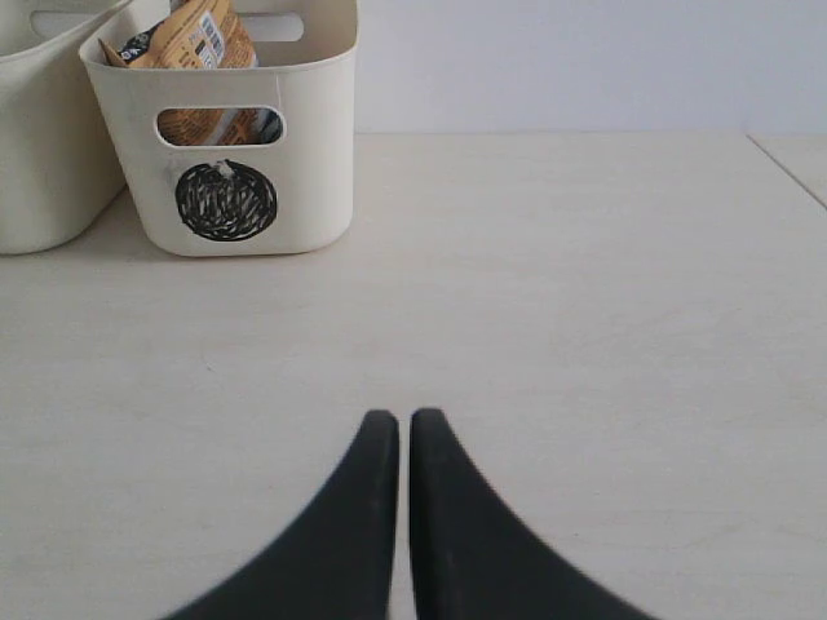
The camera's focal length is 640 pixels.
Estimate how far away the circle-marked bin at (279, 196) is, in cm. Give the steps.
True size ≈ 15.7 cm
Edge pixels: (110, 128), (353, 128)
Size in the image = 353 − 110 = 243 px
Distance = focal length × true size / size in the image = 640 × 15.7 / 243 = 41.3 cm
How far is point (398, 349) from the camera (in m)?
0.39
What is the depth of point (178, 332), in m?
0.41
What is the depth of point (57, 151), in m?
0.45
